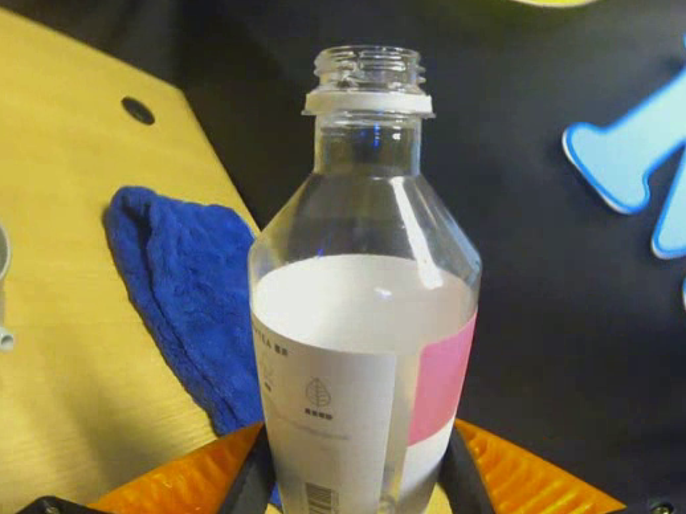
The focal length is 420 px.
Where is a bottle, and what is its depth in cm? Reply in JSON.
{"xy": [360, 260], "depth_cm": 8.7}
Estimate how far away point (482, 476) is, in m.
0.100
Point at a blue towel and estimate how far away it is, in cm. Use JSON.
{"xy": [178, 240], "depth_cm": 35.6}
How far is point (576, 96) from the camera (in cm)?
42.1
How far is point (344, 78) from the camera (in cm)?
8.6
